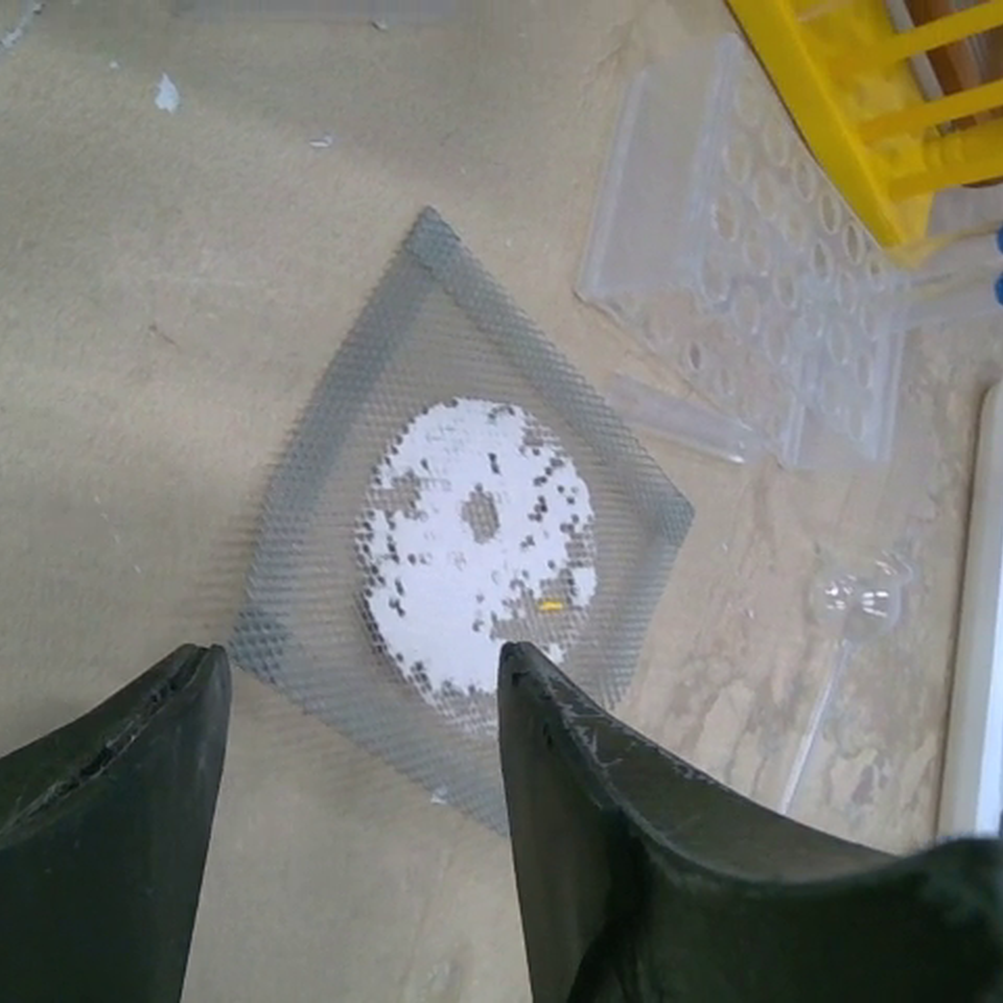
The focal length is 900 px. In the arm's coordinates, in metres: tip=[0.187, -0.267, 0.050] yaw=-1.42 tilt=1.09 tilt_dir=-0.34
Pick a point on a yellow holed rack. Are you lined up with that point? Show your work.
Yellow holed rack: at (832, 51)
Where the gripper would land if lowered vertically: (228, 639)
Offset right in the picture ≈ 0.241 m
Offset up in the picture ≈ 0.205 m
Picture right, in the arm's axes = (cos(yaw), sin(yaw)) = (cos(-1.42), sin(-1.42)) = (0.150, -0.989)
Picture up, in the arm's axes = (-sin(yaw), cos(yaw)) = (0.989, 0.150)
Move = offset right × picture right + offset up × picture up = 0.241 × (0.150, -0.989) + 0.205 × (0.989, 0.150) = (0.239, -0.208) m
Goal = tip + move = (0.187, -0.267) + (0.239, -0.208) = (0.426, -0.475) m
Length of the move = √(0.239² + (-0.208)²) = 0.317 m
Lined up (within 0.02 m)? 0.317 ≥ 0.02, so no
